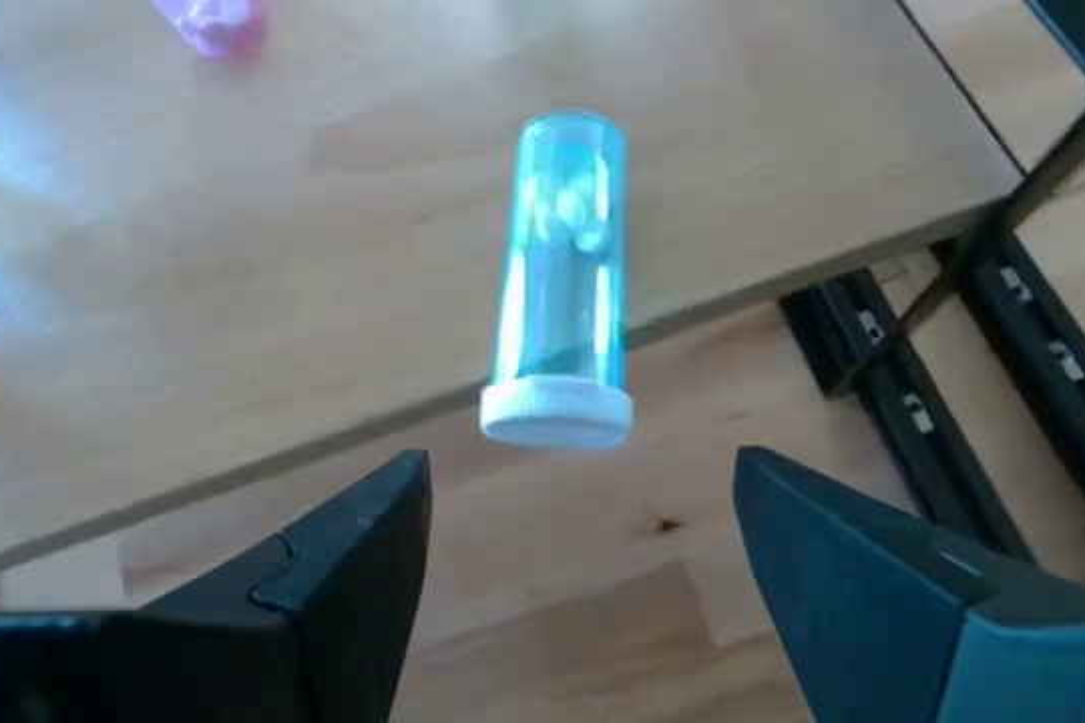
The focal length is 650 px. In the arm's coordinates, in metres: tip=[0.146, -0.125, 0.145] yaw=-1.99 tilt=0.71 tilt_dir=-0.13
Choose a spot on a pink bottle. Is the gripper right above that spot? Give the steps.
Pink bottle: pixel (226, 31)
Where the gripper would land: (653, 533)
Offset right in the image ~ -0.101 m
Offset up in the image ~ 0.126 m
Image right, in the arm's axes = (cos(yaw), sin(yaw)) = (cos(-1.99), sin(-1.99)) = (-0.407, -0.913)
Image up, in the arm's axes = (-sin(yaw), cos(yaw)) = (0.913, -0.407)
Move = offset right * image right + offset up * image up = -0.101 * (-0.407, -0.913) + 0.126 * (0.913, -0.407) = (0.156, 0.041) m
Goal = tip + move = (0.146, -0.125) + (0.156, 0.041) = (0.302, -0.084) m
Length of the move = sqrt(0.156**2 + 0.041**2) = 0.161 m
Lined up (within 0.02 m)? 0.161 >= 0.02, so no
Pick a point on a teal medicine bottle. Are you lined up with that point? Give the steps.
Teal medicine bottle: pixel (555, 404)
Where the gripper would land: (653, 533)
Offset right in the image ~ -0.006 m
Offset up in the image ~ 0.011 m
Image right, in the arm's axes = (cos(yaw), sin(yaw)) = (cos(-1.99), sin(-1.99)) = (-0.407, -0.913)
Image up, in the arm's axes = (-sin(yaw), cos(yaw)) = (0.913, -0.407)
Move = offset right * image right + offset up * image up = -0.006 * (-0.407, -0.913) + 0.011 * (0.913, -0.407) = (0.012, 0.001) m
Goal = tip + move = (0.146, -0.125) + (0.012, 0.001) = (0.158, -0.124) m
Length of the move = sqrt(0.012**2 + 0.001**2) = 0.012 m
Lined up (within 0.02 m)? 0.012 < 0.02, so yes
